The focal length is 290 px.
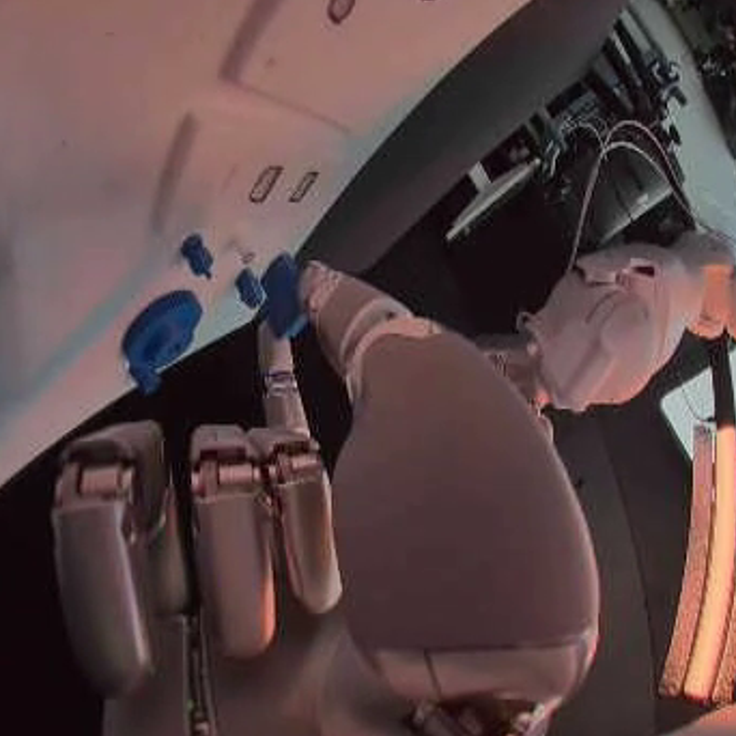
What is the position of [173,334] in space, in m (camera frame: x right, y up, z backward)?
(-0.135, 0.021, -0.174)

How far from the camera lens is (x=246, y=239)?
0.190 meters

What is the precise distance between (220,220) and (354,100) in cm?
9.3

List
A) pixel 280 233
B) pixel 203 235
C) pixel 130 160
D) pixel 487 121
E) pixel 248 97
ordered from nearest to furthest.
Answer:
pixel 130 160 < pixel 248 97 < pixel 203 235 < pixel 280 233 < pixel 487 121

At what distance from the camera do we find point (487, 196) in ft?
4.495

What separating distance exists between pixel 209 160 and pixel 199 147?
0.010 meters

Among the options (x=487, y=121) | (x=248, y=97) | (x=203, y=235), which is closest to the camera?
(x=248, y=97)

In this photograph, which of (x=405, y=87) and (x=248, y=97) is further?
(x=405, y=87)

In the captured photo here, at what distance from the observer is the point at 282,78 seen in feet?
0.315

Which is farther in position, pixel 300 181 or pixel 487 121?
pixel 487 121

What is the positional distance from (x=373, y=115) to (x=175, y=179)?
131mm

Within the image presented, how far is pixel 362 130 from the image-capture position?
176 mm

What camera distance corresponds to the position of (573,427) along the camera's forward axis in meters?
1.995

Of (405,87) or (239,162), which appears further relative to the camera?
(405,87)

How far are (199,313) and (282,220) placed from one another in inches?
3.33

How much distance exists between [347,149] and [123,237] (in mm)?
149

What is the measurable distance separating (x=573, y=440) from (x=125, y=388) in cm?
258.5

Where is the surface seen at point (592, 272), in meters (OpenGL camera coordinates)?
(0.202, 0.072, -0.213)

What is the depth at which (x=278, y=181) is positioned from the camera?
0.513ft

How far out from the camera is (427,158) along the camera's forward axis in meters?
0.314

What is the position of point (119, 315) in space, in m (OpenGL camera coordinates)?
(-0.146, 0.028, -0.132)

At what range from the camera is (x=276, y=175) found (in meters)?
0.150

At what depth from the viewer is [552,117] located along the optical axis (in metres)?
0.913
